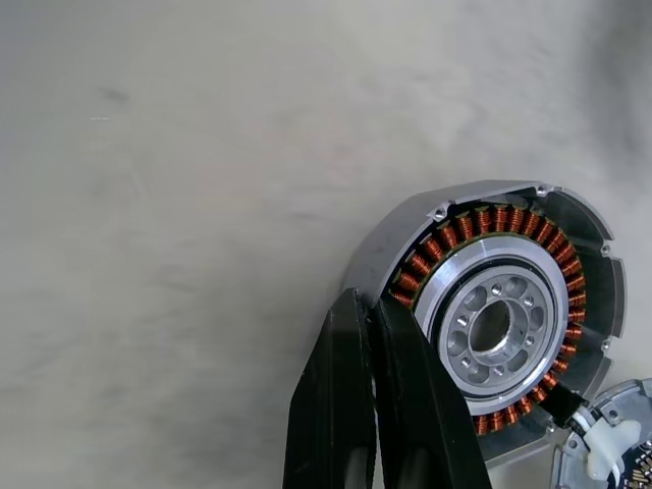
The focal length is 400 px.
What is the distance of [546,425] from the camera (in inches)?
4.91

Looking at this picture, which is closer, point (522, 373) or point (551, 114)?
point (522, 373)

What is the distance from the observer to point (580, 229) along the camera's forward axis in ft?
0.415

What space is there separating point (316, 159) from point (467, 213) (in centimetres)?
4.6

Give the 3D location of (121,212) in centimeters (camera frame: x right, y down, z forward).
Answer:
(-5.0, -0.8, 10.1)

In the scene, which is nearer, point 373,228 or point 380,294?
point 380,294

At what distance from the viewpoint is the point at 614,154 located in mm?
172

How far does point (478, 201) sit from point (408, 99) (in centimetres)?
4.7

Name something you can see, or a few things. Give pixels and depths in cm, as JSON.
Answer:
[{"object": "motor housing", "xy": [500, 322], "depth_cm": 11.6}]

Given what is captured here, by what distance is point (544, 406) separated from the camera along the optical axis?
0.129 meters

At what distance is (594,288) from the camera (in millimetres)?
127

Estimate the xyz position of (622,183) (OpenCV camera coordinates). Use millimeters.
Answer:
(132, -26, 173)

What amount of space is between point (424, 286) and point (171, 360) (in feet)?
0.233

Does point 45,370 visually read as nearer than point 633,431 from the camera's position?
Yes

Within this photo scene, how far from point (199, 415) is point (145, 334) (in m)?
0.026

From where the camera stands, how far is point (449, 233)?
0.343 ft

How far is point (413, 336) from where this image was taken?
0.076 meters

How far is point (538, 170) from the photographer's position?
15.6cm
